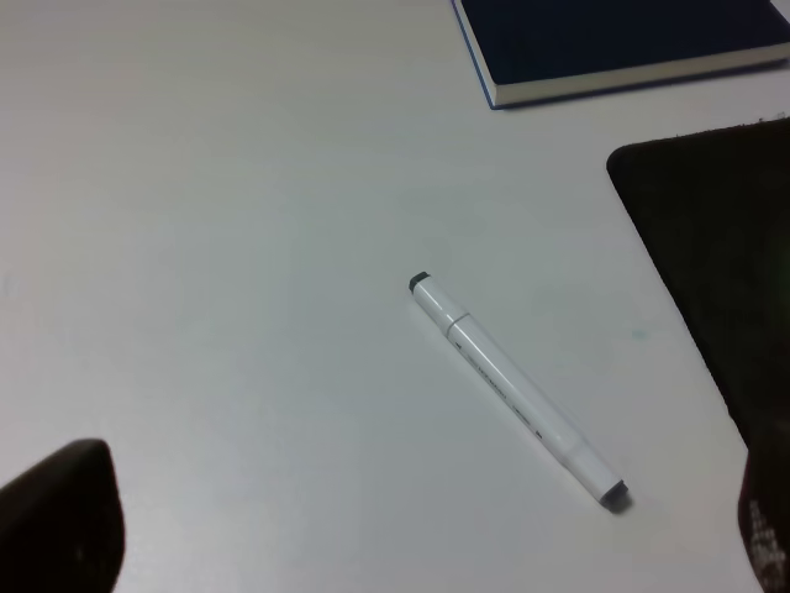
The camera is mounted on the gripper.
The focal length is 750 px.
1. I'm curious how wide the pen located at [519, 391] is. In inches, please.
The pen located at [519, 391]: about 0.7 inches.
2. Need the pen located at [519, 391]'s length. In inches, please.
Around 6.1 inches long.
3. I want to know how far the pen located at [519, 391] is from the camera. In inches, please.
I'd estimate 15.3 inches.
